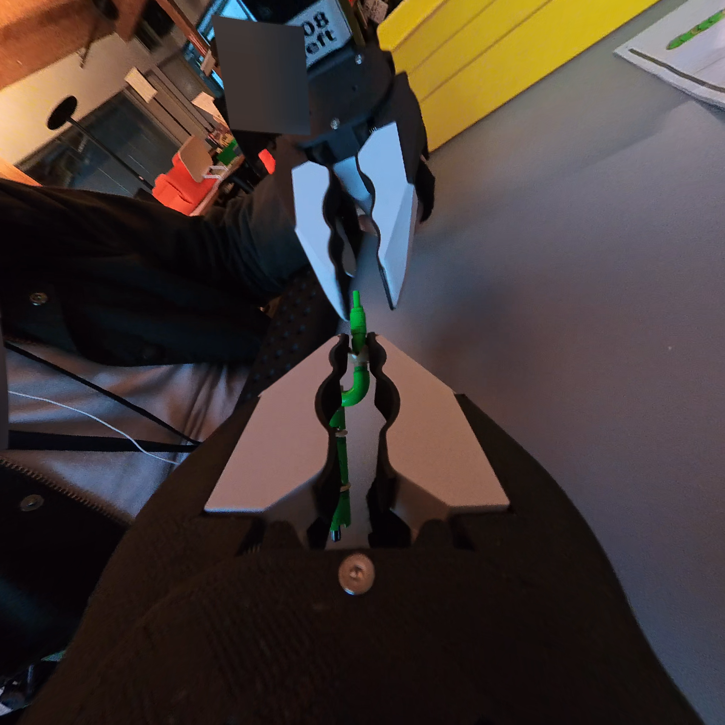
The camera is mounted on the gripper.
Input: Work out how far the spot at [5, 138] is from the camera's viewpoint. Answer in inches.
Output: About 145.2 in.
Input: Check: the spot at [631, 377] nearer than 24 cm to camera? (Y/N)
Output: Y.
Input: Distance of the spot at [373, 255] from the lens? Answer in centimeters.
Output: About 31.9 cm.
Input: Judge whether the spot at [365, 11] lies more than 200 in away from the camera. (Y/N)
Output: N.
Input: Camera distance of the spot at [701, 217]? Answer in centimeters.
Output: About 14.5 cm.
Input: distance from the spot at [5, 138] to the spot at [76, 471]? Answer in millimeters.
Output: About 6033 mm.
